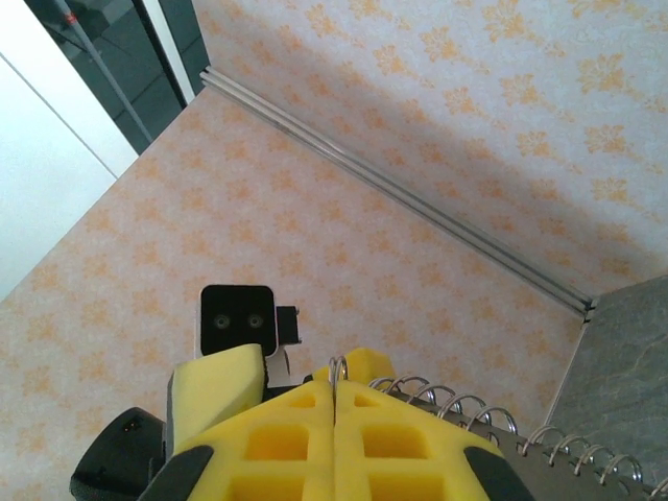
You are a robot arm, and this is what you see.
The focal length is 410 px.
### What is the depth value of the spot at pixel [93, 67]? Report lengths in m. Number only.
2.237

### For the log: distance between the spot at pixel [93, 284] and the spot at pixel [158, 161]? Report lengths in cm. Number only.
28.1

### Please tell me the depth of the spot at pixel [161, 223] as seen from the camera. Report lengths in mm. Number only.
818

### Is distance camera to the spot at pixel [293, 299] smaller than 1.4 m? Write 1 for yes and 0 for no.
1

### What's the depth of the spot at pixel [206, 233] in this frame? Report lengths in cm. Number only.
82.0

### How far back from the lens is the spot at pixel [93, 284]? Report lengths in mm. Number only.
771

